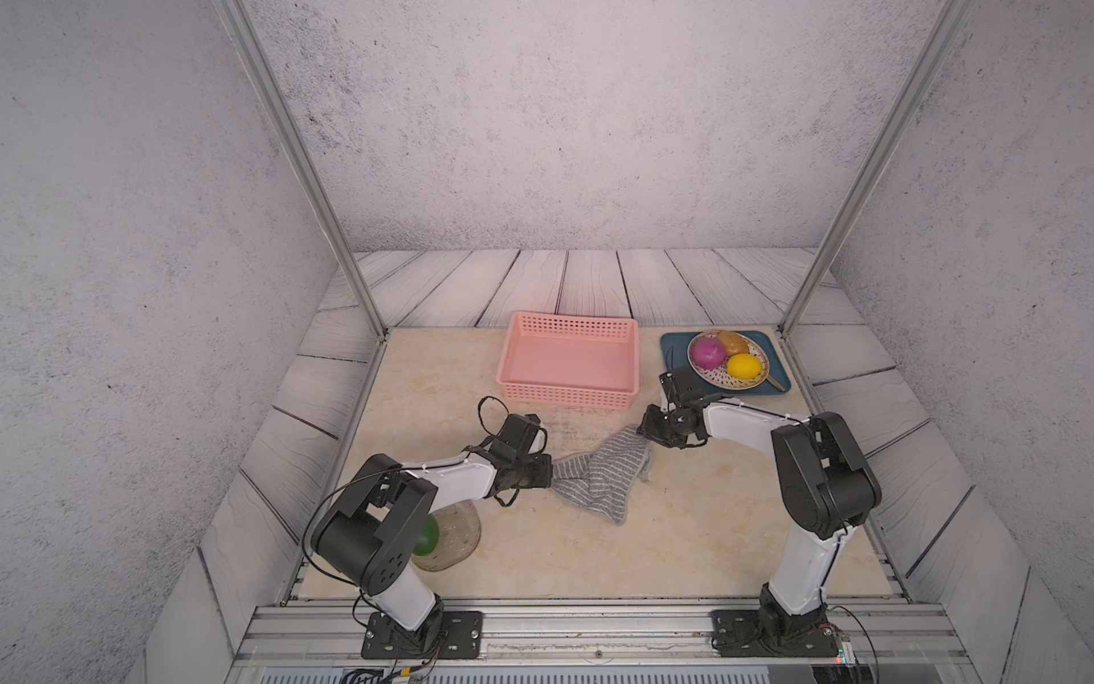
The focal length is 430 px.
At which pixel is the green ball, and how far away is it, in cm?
(424, 544), 80.2 cm
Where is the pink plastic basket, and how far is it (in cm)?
(591, 352), 118.0 cm
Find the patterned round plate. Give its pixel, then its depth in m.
(727, 382), 1.095 m
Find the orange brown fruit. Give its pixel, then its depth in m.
(733, 343), 1.115 m
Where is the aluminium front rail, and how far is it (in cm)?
(636, 634), 75.9 cm
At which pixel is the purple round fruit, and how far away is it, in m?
(706, 351), 1.089 m
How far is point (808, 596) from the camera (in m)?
0.608
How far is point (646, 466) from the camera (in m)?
0.941
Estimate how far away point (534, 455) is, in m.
0.808
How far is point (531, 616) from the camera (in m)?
0.776
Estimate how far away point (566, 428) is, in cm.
102.2
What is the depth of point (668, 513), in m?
0.893
